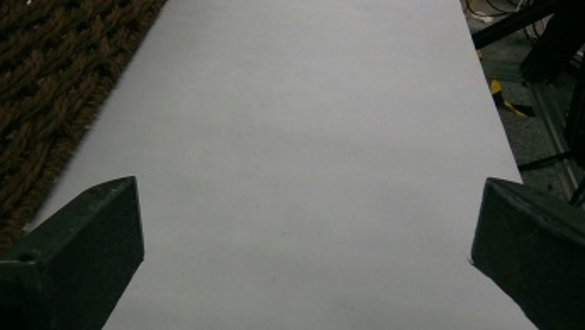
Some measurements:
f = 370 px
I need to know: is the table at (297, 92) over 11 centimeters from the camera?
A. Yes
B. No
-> A
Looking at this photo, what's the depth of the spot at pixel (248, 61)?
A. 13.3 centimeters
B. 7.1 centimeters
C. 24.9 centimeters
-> C
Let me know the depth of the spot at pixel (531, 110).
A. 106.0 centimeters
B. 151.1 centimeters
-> A
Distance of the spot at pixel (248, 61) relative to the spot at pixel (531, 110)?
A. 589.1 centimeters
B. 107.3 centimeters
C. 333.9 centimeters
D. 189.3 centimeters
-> B
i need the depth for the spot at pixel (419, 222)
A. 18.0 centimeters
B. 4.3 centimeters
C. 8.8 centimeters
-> A
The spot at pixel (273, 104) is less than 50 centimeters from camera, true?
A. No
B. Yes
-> B
